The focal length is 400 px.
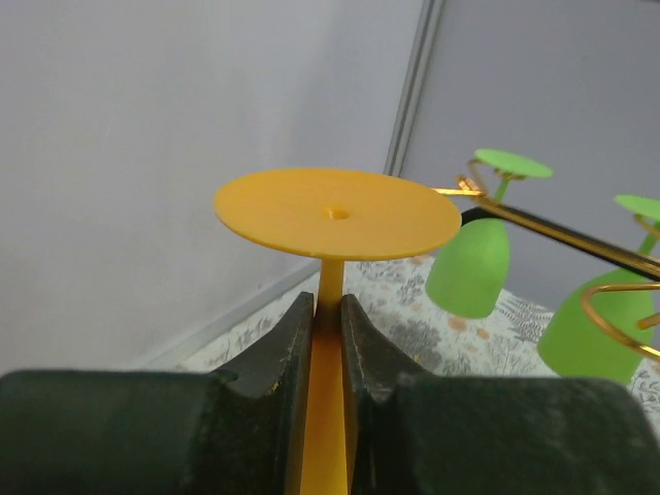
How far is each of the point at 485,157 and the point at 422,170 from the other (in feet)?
1.378

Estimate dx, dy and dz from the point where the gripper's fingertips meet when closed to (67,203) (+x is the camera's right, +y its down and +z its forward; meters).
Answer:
(-0.212, -0.059, 0.175)

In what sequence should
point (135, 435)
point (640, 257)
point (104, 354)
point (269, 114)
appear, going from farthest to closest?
1. point (269, 114)
2. point (104, 354)
3. point (640, 257)
4. point (135, 435)

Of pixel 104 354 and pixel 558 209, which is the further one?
pixel 558 209

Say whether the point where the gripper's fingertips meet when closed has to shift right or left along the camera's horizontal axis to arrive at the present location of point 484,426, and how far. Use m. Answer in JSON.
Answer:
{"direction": "right", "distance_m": 0.016}

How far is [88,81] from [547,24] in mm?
638

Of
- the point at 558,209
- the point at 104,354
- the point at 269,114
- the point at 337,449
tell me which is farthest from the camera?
the point at 558,209

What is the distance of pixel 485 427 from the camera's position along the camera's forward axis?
0.032 meters

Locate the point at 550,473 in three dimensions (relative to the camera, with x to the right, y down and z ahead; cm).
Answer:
(1.6, 1.7, 3.0)

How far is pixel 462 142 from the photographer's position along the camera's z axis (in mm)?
742

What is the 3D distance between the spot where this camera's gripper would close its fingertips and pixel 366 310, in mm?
472

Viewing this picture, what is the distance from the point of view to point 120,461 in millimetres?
30

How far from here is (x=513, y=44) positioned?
0.641 metres

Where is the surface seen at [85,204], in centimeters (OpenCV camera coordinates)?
(-20.9, -4.1, 33.6)

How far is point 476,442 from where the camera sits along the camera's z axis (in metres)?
0.031

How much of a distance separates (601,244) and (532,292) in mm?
550

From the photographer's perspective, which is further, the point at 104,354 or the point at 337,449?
the point at 104,354

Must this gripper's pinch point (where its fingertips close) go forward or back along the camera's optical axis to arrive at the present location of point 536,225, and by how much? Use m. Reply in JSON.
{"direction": "forward", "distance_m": 0.135}

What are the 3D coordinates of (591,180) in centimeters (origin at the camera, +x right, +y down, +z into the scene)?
(42.3, -11.8, 64.7)

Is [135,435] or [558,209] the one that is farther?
[558,209]

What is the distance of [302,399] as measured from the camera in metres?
0.101

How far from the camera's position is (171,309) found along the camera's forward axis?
18.87 inches

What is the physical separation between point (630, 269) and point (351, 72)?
0.456 m

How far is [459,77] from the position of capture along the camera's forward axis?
0.704 meters

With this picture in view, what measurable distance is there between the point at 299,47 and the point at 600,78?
45.7 cm

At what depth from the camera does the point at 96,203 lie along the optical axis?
0.344m

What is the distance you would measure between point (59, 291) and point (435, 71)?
672mm
